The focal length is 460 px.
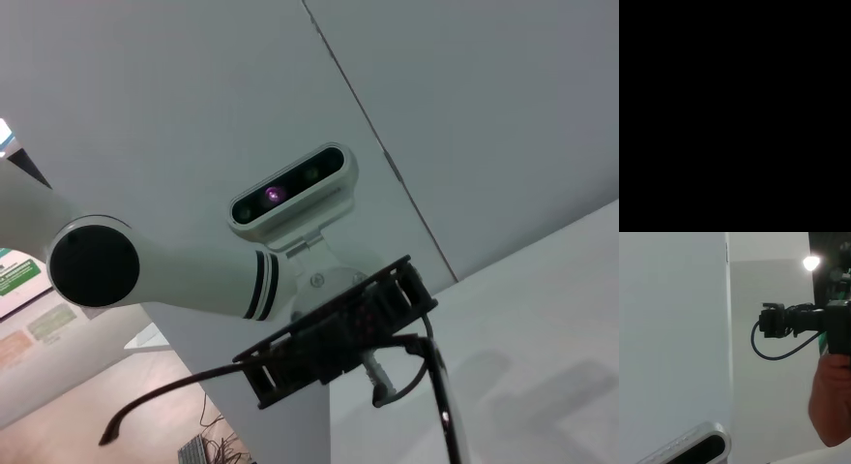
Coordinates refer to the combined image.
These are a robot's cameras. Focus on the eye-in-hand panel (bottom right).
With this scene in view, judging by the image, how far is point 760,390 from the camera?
1.750 meters

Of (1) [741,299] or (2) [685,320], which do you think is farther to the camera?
(1) [741,299]

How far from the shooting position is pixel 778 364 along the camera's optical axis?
5.845ft

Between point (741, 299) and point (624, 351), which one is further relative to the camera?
point (741, 299)

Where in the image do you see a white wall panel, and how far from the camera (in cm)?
[631, 309], 85.7 cm

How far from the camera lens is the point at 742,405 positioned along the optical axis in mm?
1732

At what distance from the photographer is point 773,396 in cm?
174.6

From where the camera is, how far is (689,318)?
0.852 m

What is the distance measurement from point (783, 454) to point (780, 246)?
0.835 m

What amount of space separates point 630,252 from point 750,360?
956 mm

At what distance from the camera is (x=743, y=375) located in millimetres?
1766

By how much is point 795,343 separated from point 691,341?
40.07 inches

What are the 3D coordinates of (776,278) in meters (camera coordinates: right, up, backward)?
(0.164, 0.279, -1.888)

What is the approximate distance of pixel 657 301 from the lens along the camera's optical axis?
33.92 inches

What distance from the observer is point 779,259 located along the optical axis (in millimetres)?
1916

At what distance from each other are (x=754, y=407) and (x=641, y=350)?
955 mm

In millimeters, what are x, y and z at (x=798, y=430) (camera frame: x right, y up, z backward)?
(228, -299, -1714)

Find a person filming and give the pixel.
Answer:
(840, 397)
